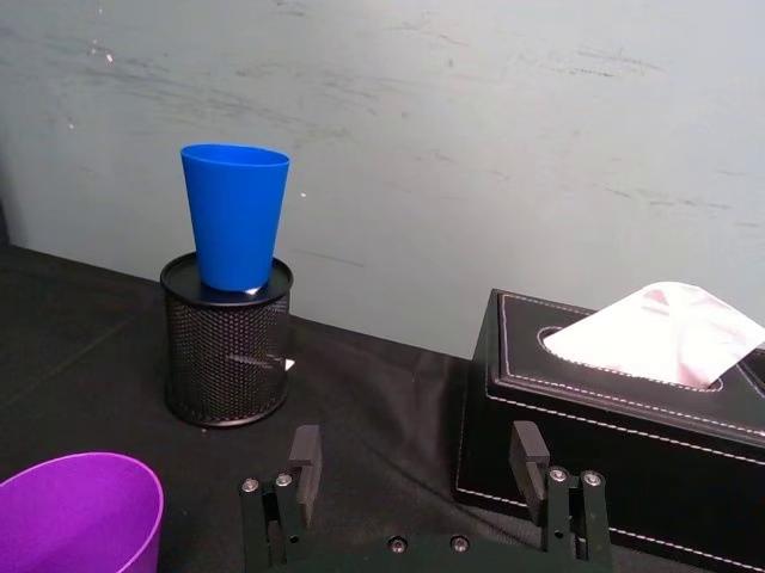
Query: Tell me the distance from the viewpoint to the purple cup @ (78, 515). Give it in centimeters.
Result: 19.5 cm, roughly.
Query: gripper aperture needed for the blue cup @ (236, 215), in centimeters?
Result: Approximately 5.2 cm.
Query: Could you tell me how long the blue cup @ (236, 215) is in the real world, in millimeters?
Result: My estimate is 98 mm.
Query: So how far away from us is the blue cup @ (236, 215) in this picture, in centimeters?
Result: Close to 26.9 cm.
